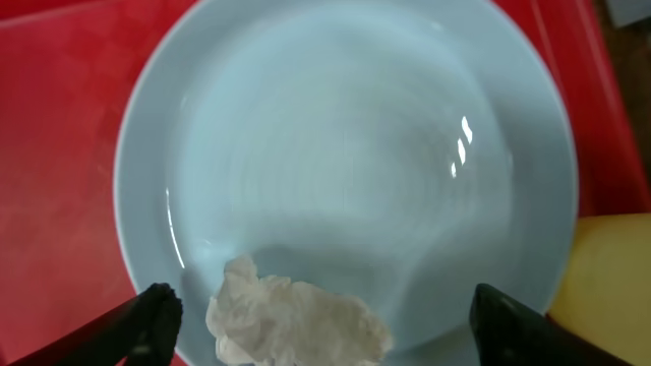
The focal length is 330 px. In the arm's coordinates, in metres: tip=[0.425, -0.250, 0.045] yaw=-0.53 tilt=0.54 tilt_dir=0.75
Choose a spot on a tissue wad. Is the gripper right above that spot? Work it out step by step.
Tissue wad: pixel (281, 323)
Spot straight below the gripper: (305, 269)
Gap right in the image: about -0.011 m
Gap up in the image: about -0.013 m
Image right, in the arm's axes = (cos(yaw), sin(yaw)) = (cos(-0.53), sin(-0.53)) = (0.863, -0.506)
Image up, in the arm's axes = (-sin(yaw), cos(yaw)) = (0.506, 0.863)
Move = gap right * image right + gap up * image up = -0.011 * (0.863, -0.506) + (-0.013) * (0.506, 0.863) = (-0.016, -0.006) m
New position = tip + move = (0.425, -0.250) + (-0.016, -0.006) = (0.409, -0.256) m
Distance to move = sqrt((-0.016)^2 + (-0.006)^2) = 0.017 m
Lined up (within 0.02 m)? 0.017 < 0.02, so yes
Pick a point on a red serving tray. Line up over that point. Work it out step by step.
Red serving tray: pixel (75, 47)
Spot straight below the gripper: (305, 269)
Gap right in the image: about -0.092 m
Gap up in the image: about 0.088 m
Image right, in the arm's axes = (cos(yaw), sin(yaw)) = (cos(-0.53), sin(-0.53)) = (0.863, -0.506)
Image up, in the arm's axes = (-sin(yaw), cos(yaw)) = (0.506, 0.863)
Move = gap right * image right + gap up * image up = -0.092 * (0.863, -0.506) + 0.088 * (0.506, 0.863) = (-0.035, 0.122) m
New position = tip + move = (0.425, -0.250) + (-0.035, 0.122) = (0.390, -0.128) m
Distance to move = sqrt((-0.035)^2 + 0.122^2) = 0.127 m
Lined up before moving (within 0.02 m)? 0.127 >= 0.02, so no
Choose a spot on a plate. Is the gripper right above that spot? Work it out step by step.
Plate: pixel (347, 148)
Spot straight below the gripper: (305, 269)
Gap right in the image: about 0.018 m
Gap up in the image: about 0.052 m
Image right, in the arm's axes = (cos(yaw), sin(yaw)) = (cos(-0.53), sin(-0.53)) = (0.863, -0.506)
Image up, in the arm's axes = (-sin(yaw), cos(yaw)) = (0.506, 0.863)
Move = gap right * image right + gap up * image up = 0.018 * (0.863, -0.506) + 0.052 * (0.506, 0.863) = (0.042, 0.036) m
New position = tip + move = (0.425, -0.250) + (0.042, 0.036) = (0.467, -0.214) m
Distance to move = sqrt(0.042^2 + 0.036^2) = 0.055 m
Lined up (within 0.02 m)? 0.055 >= 0.02, so no
